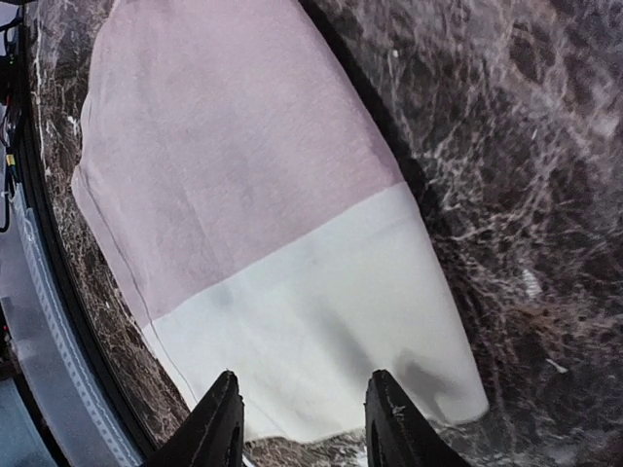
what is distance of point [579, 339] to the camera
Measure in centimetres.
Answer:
around 7.2 centimetres
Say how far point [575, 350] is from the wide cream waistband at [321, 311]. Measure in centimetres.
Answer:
around 8.5 centimetres
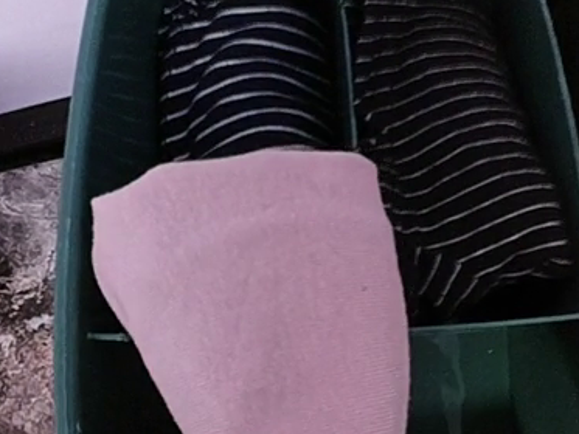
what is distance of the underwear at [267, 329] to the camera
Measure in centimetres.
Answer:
around 7.3 centimetres
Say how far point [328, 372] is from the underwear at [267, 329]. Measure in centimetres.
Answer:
around 1.0 centimetres
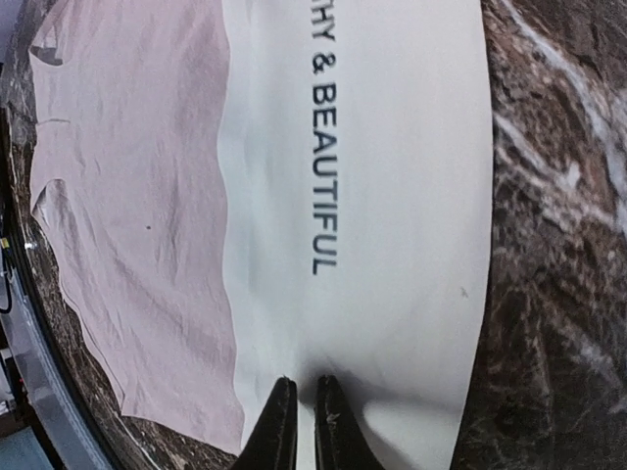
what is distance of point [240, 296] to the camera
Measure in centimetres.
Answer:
around 10.6 centimetres
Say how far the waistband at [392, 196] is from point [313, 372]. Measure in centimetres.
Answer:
around 5.7 centimetres
